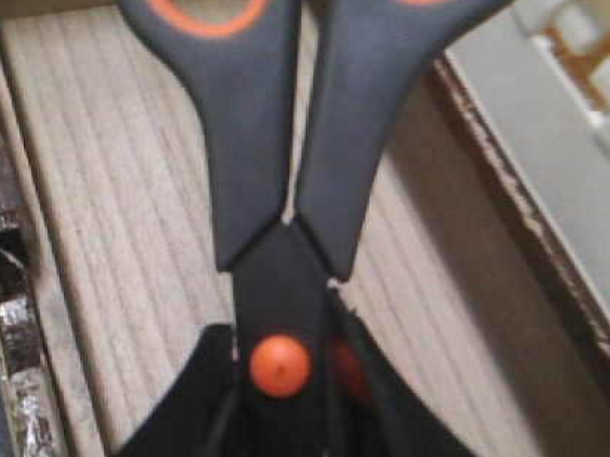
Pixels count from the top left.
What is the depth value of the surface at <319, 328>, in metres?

0.113 metres.

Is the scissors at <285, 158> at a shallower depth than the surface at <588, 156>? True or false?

True.

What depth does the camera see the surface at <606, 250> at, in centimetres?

20.3 centimetres.

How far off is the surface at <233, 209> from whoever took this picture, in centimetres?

11.2 centimetres.

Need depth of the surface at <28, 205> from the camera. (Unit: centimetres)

22.2 centimetres.

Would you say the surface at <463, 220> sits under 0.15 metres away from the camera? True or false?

False.

